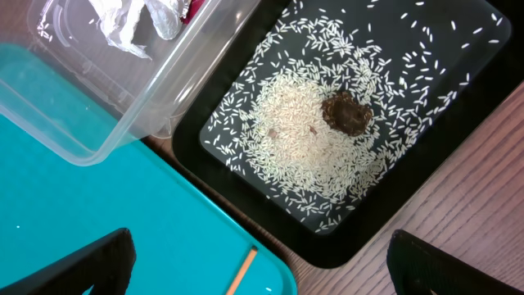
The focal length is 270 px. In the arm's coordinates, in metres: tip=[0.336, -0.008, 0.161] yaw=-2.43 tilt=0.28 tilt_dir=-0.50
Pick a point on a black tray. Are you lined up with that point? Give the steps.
Black tray: at (328, 250)
Where the gripper would land: (277, 154)
Error right in the picture ~ 0.051 m
Error up in the picture ~ -0.092 m
Picture right, in the arm's axes = (cos(yaw), sin(yaw)) = (cos(-2.43), sin(-2.43)) = (-0.757, -0.653)
Picture up, in the arm's axes = (-sin(yaw), cos(yaw)) = (0.653, -0.757)
Move = error right * picture right + error up * picture up = 0.051 * (-0.757, -0.653) + (-0.092) * (0.653, -0.757) = (-0.099, 0.036) m
Goal = tip + move = (0.336, -0.008) + (-0.099, 0.036) = (0.237, 0.028) m
Length of the move = sqrt((-0.099)**2 + 0.036**2) = 0.105 m
Lined up (within 0.02 m)? 0.105 >= 0.02, so no
